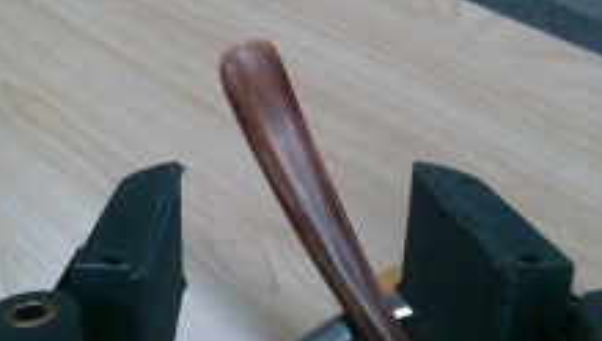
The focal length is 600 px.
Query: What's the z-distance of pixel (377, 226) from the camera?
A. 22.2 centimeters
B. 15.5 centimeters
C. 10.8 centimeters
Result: A. 22.2 centimeters
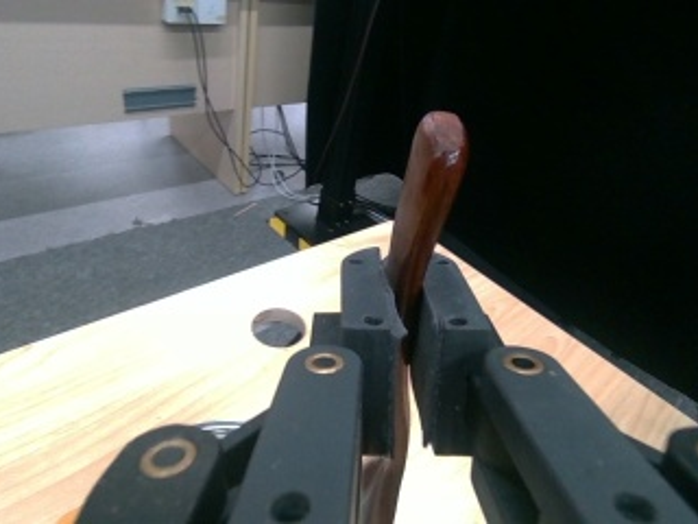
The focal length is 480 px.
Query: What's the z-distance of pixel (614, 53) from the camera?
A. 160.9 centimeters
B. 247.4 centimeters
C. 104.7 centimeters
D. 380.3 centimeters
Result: C. 104.7 centimeters
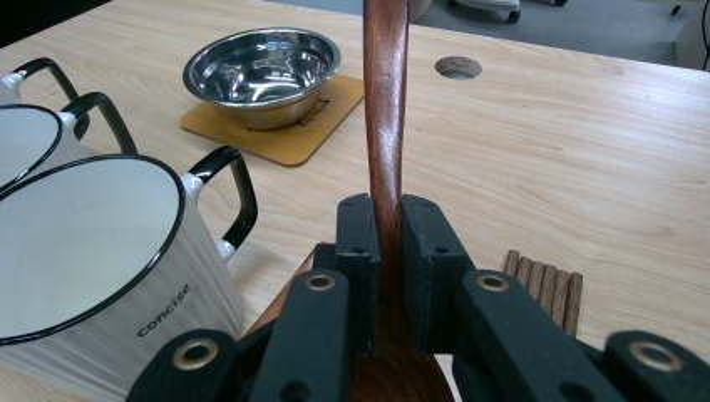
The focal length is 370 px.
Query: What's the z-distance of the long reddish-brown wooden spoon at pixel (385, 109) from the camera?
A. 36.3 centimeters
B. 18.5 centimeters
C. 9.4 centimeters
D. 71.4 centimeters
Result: C. 9.4 centimeters
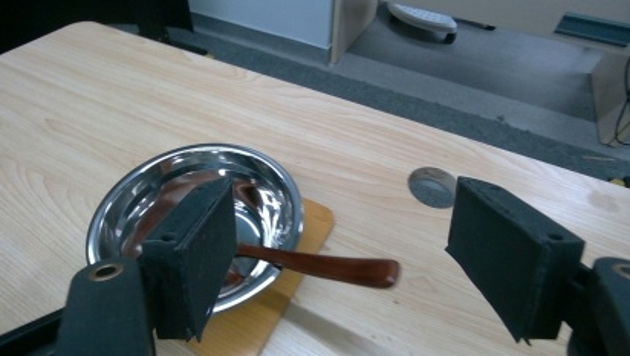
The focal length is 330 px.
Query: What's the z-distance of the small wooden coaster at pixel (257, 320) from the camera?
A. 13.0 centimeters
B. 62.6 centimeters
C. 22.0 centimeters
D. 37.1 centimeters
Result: C. 22.0 centimeters
